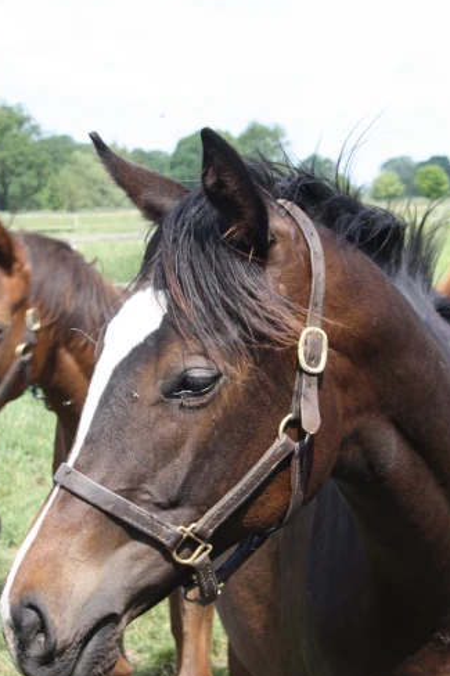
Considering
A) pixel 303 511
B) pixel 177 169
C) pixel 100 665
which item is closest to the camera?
pixel 100 665

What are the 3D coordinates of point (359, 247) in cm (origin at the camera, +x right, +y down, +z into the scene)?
(29, -20, 231)

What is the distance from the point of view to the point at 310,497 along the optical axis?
2.00 meters

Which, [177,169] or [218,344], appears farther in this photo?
[177,169]

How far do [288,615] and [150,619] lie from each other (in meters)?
3.52

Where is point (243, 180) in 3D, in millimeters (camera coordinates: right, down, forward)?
(32, -279, 1895)

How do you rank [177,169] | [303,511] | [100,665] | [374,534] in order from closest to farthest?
[100,665] < [374,534] < [303,511] < [177,169]

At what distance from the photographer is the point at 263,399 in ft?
6.32

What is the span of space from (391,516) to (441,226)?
82cm

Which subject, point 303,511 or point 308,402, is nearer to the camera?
point 308,402

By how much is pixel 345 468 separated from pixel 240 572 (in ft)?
4.55

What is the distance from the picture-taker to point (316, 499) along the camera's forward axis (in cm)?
277

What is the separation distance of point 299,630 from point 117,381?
1.13 metres

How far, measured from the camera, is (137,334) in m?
1.91

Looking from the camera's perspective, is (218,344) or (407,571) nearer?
(218,344)

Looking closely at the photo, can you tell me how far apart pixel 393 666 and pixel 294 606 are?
1.57 feet

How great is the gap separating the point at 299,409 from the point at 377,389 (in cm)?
23

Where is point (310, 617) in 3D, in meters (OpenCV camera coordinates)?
(0.21, 0.68, 2.57)

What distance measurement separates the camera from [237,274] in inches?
76.4

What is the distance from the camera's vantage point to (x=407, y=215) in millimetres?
2652

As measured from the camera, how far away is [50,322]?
4570mm

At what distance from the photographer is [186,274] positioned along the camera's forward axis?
1.93 meters

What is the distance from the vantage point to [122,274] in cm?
1464
